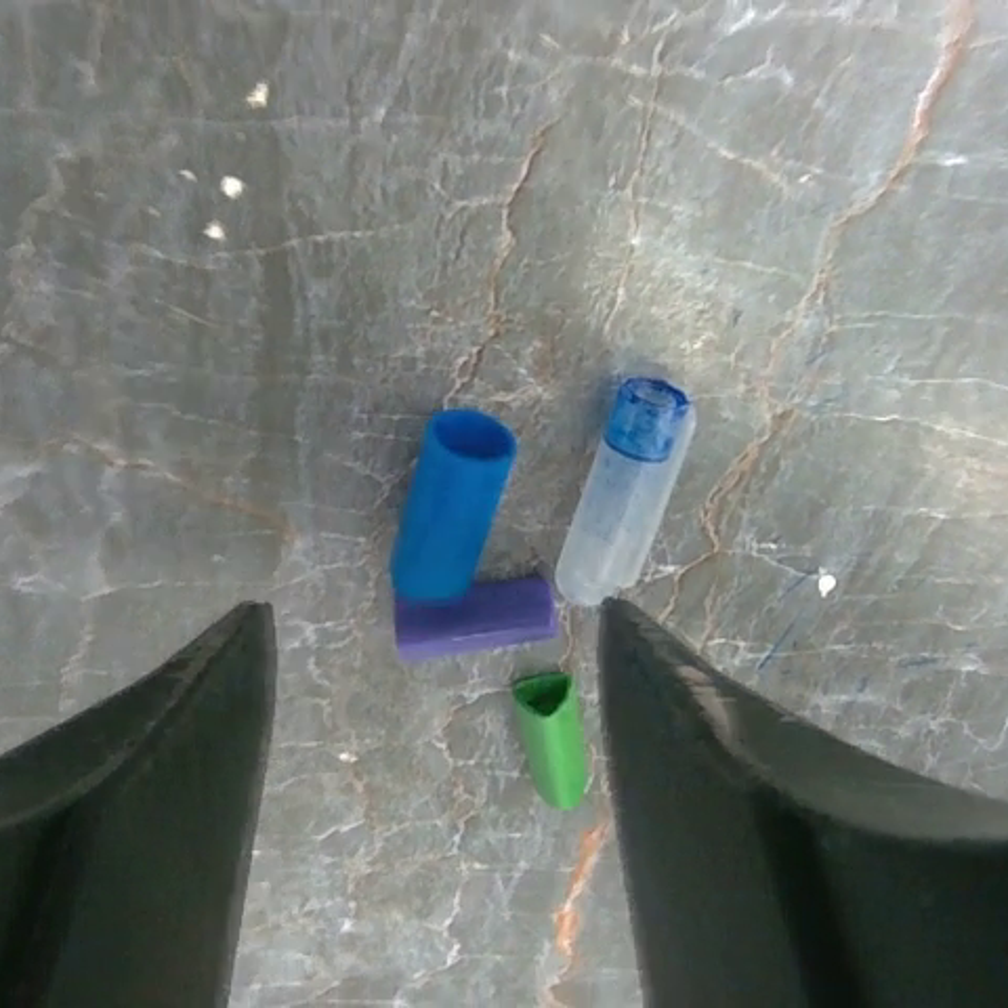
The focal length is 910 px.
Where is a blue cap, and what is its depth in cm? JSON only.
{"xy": [467, 450], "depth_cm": 15.1}
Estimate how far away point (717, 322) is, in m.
0.150
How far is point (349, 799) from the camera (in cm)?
20.7
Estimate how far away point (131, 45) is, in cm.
12.4
